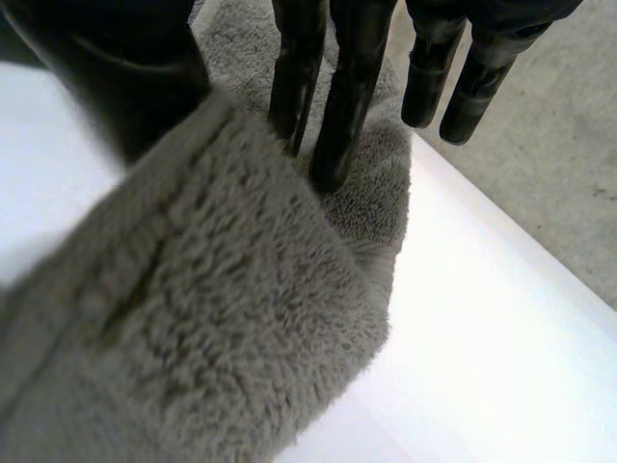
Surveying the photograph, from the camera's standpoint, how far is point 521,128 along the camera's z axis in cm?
56.2

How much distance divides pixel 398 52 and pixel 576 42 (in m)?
0.242

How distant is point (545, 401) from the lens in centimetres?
23.5

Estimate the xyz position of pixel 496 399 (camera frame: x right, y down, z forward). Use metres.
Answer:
(0.105, 0.094, 0.206)

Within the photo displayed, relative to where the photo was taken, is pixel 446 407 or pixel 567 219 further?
pixel 567 219

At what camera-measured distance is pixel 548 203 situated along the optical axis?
1.870 feet

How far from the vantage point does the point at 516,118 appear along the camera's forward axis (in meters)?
0.562

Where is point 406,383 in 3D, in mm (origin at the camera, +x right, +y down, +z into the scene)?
(47, 73, 177)

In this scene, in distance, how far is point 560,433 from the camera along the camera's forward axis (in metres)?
0.220

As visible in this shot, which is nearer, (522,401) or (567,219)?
(522,401)

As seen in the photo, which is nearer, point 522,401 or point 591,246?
point 522,401

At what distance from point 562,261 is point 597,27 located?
32.6 centimetres

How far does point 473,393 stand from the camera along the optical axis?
19.9 cm

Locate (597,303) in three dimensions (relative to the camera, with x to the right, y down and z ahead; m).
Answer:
(0.409, 0.105, 0.526)

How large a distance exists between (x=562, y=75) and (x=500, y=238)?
0.257m

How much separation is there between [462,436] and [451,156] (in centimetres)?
52.2

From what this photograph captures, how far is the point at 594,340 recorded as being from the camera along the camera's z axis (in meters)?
0.387

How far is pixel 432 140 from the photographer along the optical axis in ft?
2.055

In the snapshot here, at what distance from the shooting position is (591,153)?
1.735 feet

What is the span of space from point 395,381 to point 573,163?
0.530m

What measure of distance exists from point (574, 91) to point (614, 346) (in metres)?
0.338
